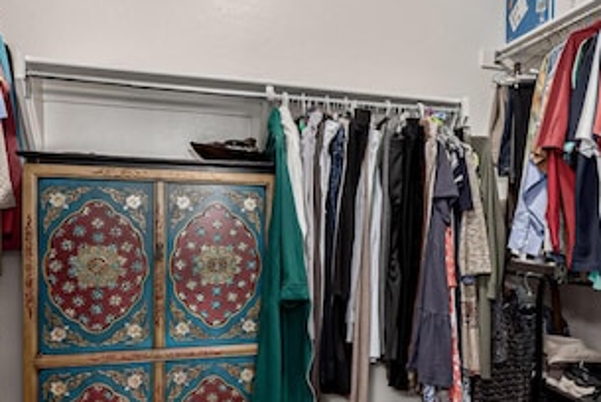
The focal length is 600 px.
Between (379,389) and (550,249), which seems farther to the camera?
(379,389)

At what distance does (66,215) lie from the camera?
221 centimetres

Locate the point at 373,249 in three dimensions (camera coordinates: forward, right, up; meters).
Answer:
(2.40, 0.30, -0.20)

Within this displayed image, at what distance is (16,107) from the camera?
8.06 ft

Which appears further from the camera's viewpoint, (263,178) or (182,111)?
(182,111)

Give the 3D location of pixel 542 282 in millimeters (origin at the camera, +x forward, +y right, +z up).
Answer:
(2363, 1009, -340)

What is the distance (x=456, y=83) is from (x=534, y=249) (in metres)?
1.14

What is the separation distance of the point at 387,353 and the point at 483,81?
58.5 inches

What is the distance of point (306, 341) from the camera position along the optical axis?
2.25m

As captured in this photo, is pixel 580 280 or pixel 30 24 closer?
pixel 580 280

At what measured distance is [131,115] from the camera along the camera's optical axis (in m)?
2.72

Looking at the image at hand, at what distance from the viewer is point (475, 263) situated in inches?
90.5

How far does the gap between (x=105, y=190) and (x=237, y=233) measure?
458 millimetres

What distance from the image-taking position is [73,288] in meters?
2.21

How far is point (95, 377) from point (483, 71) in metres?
2.19

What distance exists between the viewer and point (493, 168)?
7.99 ft

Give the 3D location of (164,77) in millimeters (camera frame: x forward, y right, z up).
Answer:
(2602, -517, 484)

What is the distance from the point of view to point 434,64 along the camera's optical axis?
9.63ft

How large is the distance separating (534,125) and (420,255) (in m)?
0.67

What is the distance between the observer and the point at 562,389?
2.11m

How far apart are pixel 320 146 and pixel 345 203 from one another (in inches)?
9.9
